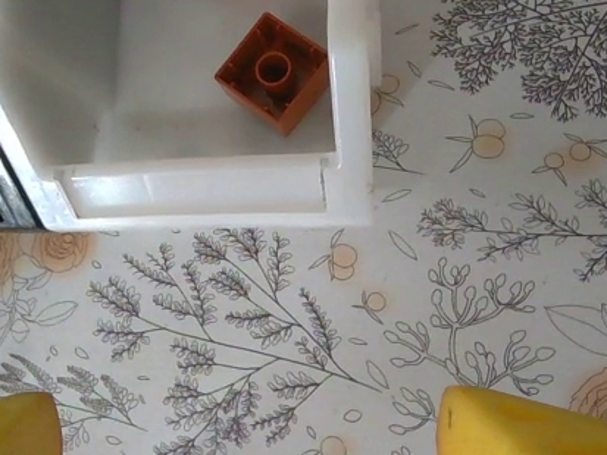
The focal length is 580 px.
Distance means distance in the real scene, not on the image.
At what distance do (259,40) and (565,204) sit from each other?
124 mm

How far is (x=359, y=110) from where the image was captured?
160 millimetres

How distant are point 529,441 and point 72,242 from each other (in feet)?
0.680

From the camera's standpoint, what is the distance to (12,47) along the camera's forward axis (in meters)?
0.174

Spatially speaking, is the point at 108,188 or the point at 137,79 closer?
the point at 108,188

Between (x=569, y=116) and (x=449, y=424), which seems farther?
(x=569, y=116)

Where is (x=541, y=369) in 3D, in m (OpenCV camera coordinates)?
(0.080, 0.048, 0.205)

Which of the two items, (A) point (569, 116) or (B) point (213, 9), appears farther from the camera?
(B) point (213, 9)

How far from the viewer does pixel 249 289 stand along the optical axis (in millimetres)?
224

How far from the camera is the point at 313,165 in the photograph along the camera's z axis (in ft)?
0.588

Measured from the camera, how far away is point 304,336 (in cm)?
21.8

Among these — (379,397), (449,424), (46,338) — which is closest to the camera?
(449,424)

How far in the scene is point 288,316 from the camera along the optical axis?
22.0 centimetres

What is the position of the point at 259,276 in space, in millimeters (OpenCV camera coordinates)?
(-18, 19, 224)

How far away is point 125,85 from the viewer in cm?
23.9

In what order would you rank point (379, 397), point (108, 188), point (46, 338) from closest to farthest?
point (108, 188) < point (379, 397) < point (46, 338)

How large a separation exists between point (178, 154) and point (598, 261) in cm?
15.9

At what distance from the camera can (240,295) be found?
22.4 cm

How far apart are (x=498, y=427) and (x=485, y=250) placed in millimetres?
140

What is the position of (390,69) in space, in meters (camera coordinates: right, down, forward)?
(0.033, -0.062, 0.226)

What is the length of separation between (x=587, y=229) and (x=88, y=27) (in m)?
0.201

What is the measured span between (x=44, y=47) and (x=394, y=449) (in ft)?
0.616

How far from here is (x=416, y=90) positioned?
22.3cm
